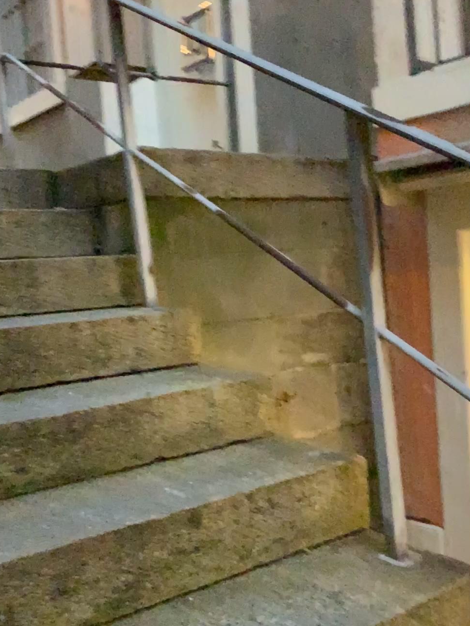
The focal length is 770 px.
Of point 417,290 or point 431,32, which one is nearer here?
point 417,290

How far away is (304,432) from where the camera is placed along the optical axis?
9.42 ft

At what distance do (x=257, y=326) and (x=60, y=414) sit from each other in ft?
4.01

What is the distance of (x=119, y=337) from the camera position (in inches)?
82.8

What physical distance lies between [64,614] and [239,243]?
1608 mm

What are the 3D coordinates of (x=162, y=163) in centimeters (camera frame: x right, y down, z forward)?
(-25, -51, 260)

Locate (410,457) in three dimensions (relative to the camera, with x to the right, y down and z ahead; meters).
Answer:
(0.67, 0.56, 2.99)

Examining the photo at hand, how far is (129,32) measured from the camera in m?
3.91

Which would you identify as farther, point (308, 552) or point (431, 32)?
point (431, 32)

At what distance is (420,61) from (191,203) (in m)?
1.17

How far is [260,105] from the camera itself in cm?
350

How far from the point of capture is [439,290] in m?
2.87

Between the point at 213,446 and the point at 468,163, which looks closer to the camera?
the point at 213,446

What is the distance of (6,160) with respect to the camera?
292 cm

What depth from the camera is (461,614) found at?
154 centimetres

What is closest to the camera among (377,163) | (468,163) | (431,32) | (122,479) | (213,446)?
(122,479)

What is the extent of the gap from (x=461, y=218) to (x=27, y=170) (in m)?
1.60

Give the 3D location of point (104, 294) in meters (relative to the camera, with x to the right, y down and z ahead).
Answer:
(-0.41, -0.06, 2.41)

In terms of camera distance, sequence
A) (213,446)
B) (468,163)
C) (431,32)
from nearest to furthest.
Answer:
1. (213,446)
2. (468,163)
3. (431,32)

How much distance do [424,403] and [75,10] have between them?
7.46 feet

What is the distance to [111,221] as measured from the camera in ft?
8.45

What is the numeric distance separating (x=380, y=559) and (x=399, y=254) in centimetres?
159

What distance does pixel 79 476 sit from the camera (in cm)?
167
